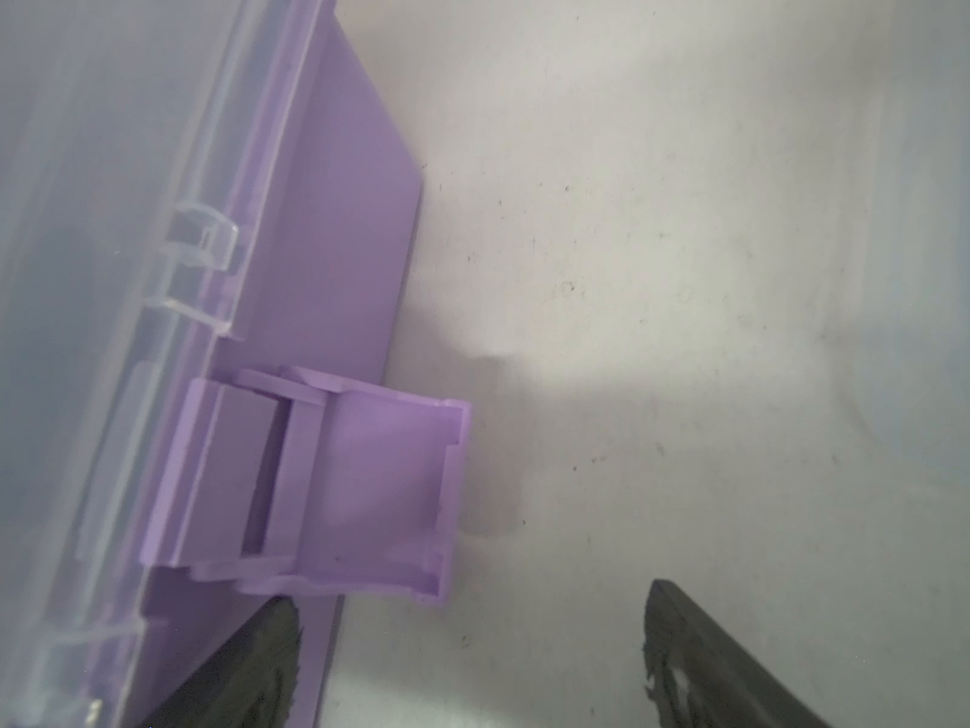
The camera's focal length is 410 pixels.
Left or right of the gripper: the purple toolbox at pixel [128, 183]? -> Left.
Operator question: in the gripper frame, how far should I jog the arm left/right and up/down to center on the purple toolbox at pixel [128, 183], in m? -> Left: 0.060 m, then up: 0.083 m.
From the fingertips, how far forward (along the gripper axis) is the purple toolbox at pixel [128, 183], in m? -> Around 0.019 m.
